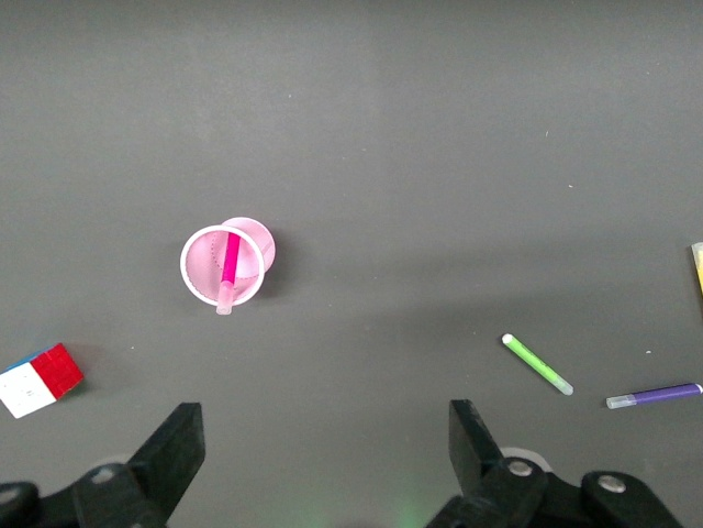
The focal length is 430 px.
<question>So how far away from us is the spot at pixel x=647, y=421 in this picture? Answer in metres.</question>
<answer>The depth is 0.629 metres.</answer>
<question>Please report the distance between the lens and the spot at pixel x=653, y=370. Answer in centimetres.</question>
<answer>The depth is 60.9 centimetres.</answer>
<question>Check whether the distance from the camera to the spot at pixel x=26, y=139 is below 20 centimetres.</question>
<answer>no</answer>
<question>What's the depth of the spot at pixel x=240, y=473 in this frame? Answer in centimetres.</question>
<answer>63.5 centimetres from the camera.</answer>
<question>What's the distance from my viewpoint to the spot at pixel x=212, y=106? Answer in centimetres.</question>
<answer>The spot at pixel x=212, y=106 sits about 50.8 centimetres away.</answer>
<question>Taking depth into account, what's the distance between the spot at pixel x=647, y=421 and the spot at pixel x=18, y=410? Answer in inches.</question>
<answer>Around 34.2 inches.</answer>
